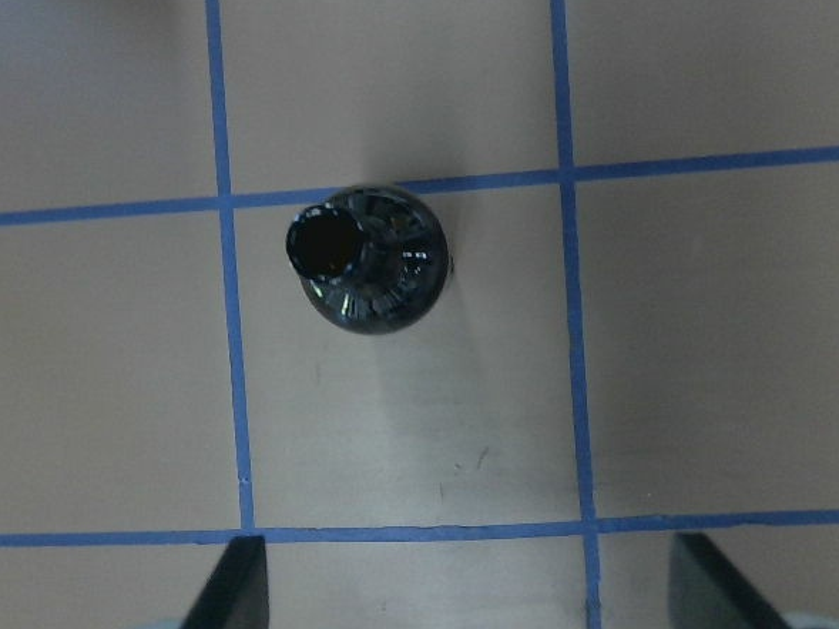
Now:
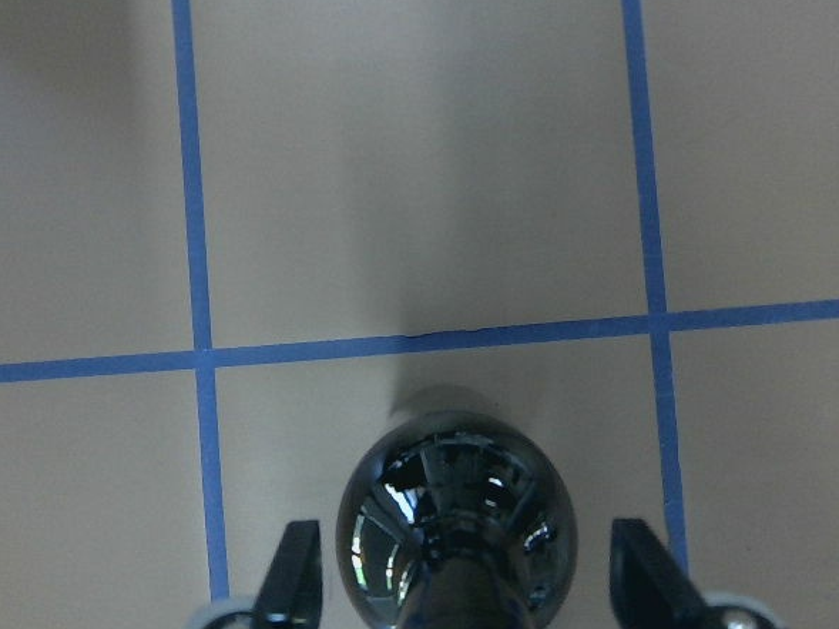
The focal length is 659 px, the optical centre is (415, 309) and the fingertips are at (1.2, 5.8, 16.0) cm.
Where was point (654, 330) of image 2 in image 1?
[563, 180]
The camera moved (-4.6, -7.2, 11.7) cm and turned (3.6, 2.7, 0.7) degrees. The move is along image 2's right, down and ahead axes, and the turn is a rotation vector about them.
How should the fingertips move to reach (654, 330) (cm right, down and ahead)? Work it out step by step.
In image 1: (563, 180)
Lens distortion: small
Without the rotation = (563, 180) rotated by (-3.6, -2.7, -0.7) degrees = (528, 222)
Parallax in x = 528 - 654 = -126 px
Pixels from centre = 528 - 415 = 113 px
Depth = (focal length * move right - pixels from centre * move ahead) / parallax = (659 * (-4.6) - 113 * 11.7) / (-126) = (-3031.4 - 1322.1) / (-126) = -4353.5 / (-126) = 34.6 cm
Right of the camera = (x - centre x) * depth / focal length = (654 - 415) * 34.6 / 659 = 12.5 cm
Down from the camera = (y - centre y) * depth / focal length = (330 - 309) * 34.6 / 659 = 1.1 cm
From the fingertips = (right, down, depth) - fingertips = (12.5, 1.1, 34.6) - (1.2, 5.8, 16.0) = (11.3, -4.7, 18.6) cm
Between the fingers? no
